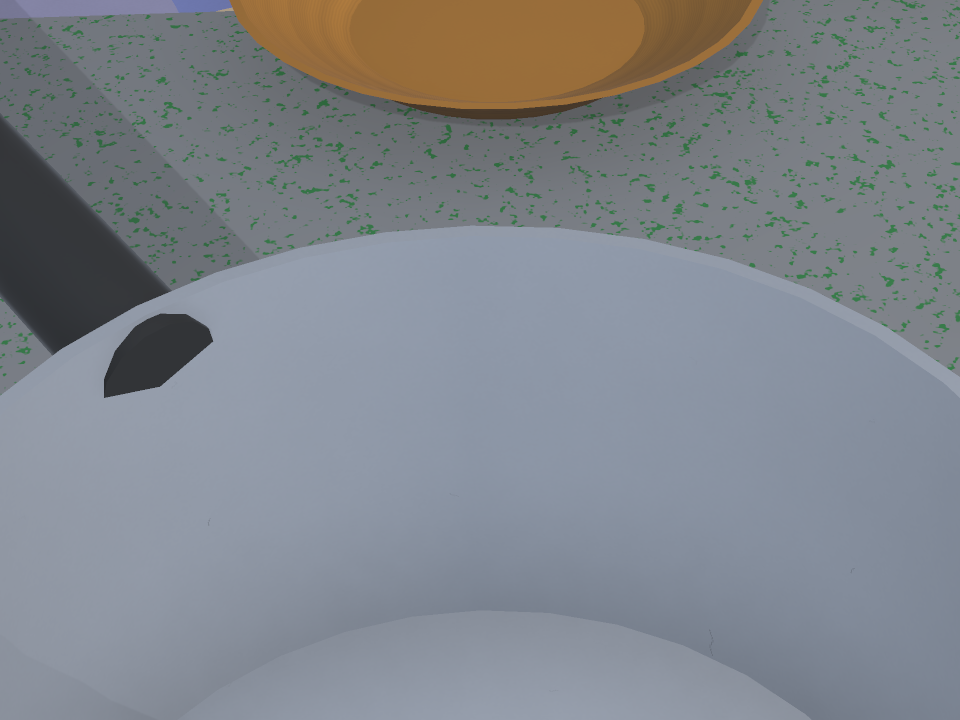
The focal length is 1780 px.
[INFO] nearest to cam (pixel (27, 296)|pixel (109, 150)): pixel (27, 296)
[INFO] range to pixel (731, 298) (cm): 29.6
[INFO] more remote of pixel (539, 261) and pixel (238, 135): pixel (238, 135)
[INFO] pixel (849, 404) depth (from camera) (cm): 29.1
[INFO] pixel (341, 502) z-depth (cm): 33.3
